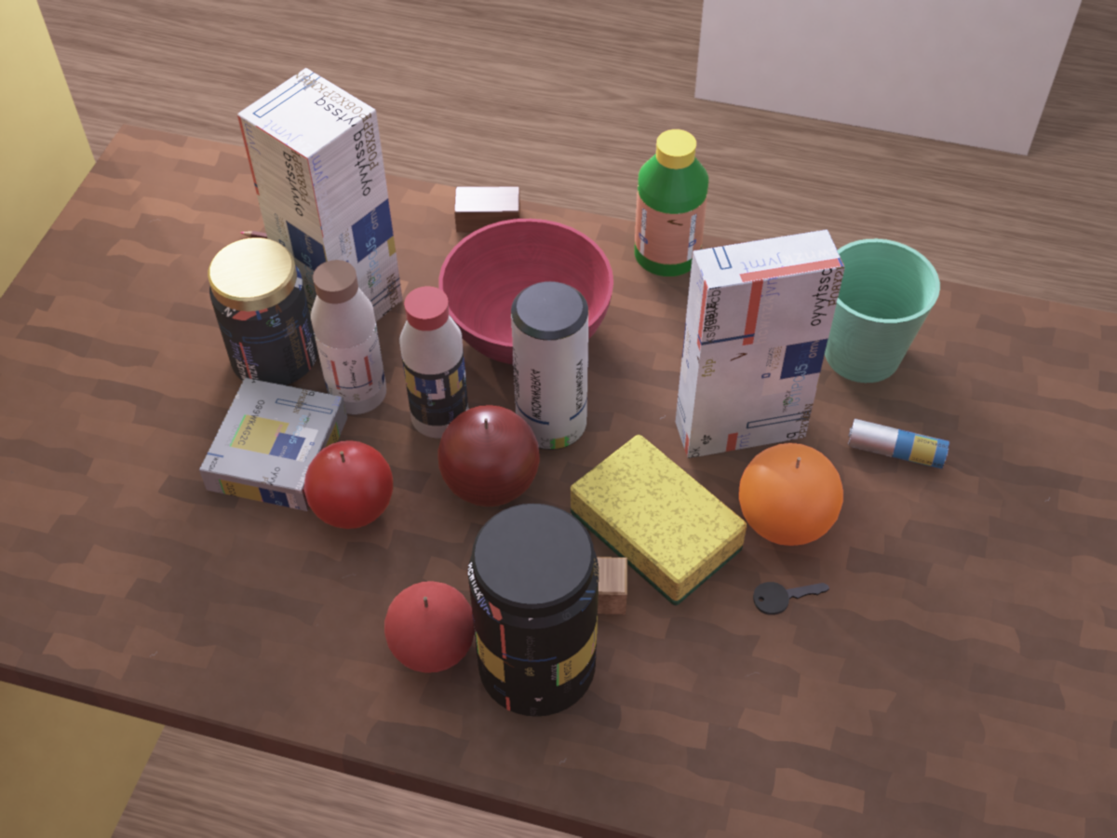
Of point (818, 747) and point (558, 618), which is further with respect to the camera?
point (818, 747)

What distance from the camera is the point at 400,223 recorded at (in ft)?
3.83

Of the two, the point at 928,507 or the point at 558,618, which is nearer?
the point at 558,618

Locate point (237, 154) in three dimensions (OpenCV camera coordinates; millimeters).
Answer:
(-287, -237, 1223)

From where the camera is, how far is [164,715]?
0.91 m

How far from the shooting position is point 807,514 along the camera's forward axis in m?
0.93

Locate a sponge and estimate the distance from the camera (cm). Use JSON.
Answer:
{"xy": [657, 519], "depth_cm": 94.6}

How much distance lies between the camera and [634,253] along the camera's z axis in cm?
114.6

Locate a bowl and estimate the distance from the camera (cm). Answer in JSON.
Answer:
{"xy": [514, 266], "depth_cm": 110.9}

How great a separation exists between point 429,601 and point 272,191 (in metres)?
0.33

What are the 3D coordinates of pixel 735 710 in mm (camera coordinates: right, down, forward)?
(116, 191, 895)

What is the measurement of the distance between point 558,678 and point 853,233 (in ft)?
5.28

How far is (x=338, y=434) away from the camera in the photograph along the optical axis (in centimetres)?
102.7

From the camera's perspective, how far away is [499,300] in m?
1.11

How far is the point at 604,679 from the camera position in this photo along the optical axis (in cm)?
90.9

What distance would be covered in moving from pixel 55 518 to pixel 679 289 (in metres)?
0.51

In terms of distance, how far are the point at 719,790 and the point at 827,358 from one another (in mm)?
368

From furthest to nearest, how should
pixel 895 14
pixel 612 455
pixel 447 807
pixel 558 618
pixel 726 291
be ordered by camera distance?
pixel 895 14
pixel 447 807
pixel 612 455
pixel 726 291
pixel 558 618

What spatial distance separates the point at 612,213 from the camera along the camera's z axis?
7.664 feet
